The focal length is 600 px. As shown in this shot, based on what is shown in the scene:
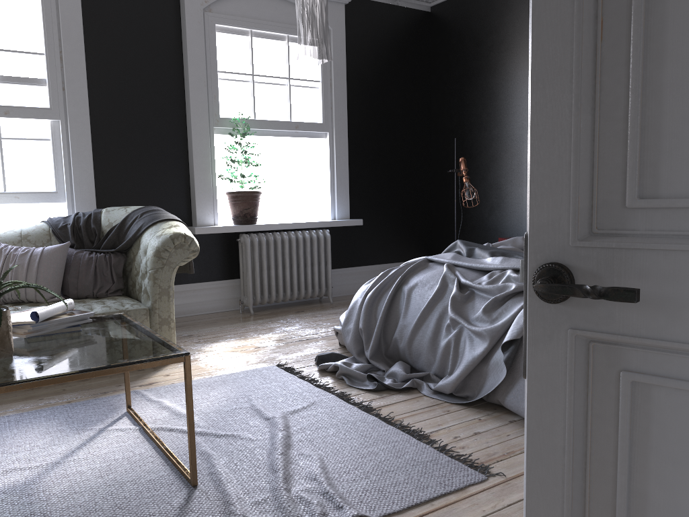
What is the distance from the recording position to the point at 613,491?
3.69ft

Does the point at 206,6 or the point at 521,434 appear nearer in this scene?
the point at 521,434

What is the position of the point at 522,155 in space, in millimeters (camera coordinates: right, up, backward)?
(1947, 1260, -6526)

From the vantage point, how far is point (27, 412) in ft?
11.0

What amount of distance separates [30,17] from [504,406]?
4914 millimetres

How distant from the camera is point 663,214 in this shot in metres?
1.02

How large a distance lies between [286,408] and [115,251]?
222 cm

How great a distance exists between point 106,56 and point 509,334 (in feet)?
14.8

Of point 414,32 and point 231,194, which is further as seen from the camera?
point 414,32

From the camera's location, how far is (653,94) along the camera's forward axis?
39.8 inches

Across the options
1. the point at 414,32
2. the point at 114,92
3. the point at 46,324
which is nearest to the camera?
the point at 46,324

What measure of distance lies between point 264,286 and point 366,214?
5.76ft

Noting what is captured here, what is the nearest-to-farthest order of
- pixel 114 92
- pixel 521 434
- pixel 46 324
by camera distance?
pixel 46 324
pixel 521 434
pixel 114 92

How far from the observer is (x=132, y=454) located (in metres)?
2.76

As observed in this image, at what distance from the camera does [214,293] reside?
625 centimetres

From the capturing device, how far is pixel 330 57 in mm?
3060

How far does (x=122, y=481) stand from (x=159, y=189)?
387cm

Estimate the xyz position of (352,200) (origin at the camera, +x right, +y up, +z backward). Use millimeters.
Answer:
(92, 830, -7127)

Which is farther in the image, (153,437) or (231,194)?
(231,194)

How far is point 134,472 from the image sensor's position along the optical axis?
2.58 metres

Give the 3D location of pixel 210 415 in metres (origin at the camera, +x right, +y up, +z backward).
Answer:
(-0.72, -0.79, -3.24)

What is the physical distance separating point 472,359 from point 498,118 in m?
4.24

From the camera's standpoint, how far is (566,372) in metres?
1.14
